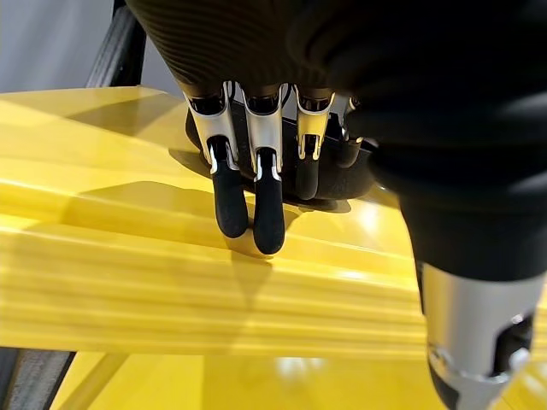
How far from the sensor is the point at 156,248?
3.61 inches

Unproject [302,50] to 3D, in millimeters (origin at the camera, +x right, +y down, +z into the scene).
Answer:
(6, -40, 64)

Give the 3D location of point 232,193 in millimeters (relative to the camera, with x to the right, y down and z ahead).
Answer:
(-20, -11, 111)

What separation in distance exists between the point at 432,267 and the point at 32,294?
0.387 ft

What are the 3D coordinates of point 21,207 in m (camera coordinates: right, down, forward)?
(-0.082, -0.004, 0.085)

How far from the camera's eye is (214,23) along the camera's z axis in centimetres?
6.4

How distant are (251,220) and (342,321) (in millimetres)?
63

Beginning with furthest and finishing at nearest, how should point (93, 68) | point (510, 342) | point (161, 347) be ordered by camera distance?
point (93, 68), point (161, 347), point (510, 342)

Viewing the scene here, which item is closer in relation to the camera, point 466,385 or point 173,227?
point 466,385

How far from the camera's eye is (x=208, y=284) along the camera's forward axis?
0.10 metres

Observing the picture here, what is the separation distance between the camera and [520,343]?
61 mm

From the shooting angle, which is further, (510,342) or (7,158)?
(7,158)

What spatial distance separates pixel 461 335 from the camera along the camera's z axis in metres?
0.06

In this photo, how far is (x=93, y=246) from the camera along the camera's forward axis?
8.5 centimetres

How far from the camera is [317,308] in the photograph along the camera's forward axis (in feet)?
0.39

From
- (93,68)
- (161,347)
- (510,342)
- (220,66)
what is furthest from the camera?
(93,68)

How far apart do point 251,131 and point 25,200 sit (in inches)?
3.43

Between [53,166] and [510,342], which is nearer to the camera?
[510,342]

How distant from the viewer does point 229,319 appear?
0.358 ft

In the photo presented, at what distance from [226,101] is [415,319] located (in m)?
0.14

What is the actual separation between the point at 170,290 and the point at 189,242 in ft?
0.06

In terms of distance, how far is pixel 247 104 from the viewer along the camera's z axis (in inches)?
4.71

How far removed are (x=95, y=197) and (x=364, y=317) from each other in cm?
12.1
